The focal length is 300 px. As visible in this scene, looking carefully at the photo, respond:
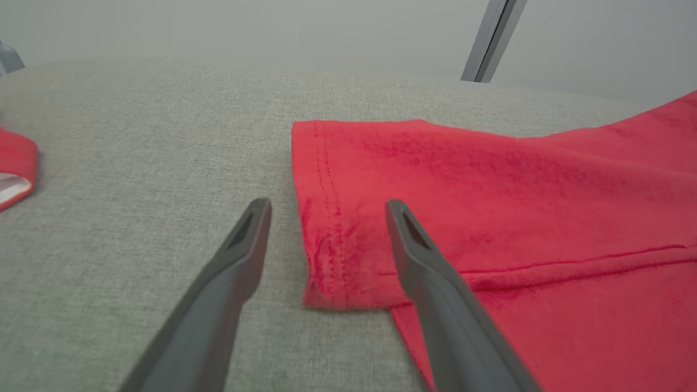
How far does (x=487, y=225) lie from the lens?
158mm

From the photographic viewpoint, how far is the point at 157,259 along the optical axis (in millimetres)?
132

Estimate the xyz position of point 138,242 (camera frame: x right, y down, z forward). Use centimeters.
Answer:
(-9.8, 2.2, 13.7)

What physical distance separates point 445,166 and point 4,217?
23.8 cm

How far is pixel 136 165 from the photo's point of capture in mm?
174

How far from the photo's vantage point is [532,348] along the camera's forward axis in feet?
0.40

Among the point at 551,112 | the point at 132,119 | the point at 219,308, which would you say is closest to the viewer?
the point at 219,308

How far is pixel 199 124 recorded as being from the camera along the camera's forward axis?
0.686 ft

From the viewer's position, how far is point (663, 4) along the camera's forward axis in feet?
1.64

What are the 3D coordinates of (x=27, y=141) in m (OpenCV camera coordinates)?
(-0.191, -0.032, 0.165)

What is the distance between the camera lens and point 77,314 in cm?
11.4

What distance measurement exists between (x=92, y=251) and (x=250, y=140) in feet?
0.35

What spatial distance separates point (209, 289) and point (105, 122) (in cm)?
21.0

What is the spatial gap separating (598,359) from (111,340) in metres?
0.19

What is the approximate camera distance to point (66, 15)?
21.15 inches

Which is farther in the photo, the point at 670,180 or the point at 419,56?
the point at 419,56

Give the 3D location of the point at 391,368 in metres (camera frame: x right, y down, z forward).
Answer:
(0.016, 0.063, 0.112)

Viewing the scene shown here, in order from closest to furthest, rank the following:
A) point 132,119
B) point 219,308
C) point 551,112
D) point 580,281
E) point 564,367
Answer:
point 219,308 → point 564,367 → point 580,281 → point 132,119 → point 551,112

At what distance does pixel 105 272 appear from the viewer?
0.414ft

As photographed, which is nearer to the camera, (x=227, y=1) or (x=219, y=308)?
(x=219, y=308)

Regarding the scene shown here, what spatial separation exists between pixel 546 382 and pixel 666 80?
0.80 m

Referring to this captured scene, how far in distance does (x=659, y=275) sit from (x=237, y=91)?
301mm

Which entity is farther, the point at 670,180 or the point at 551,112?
the point at 551,112
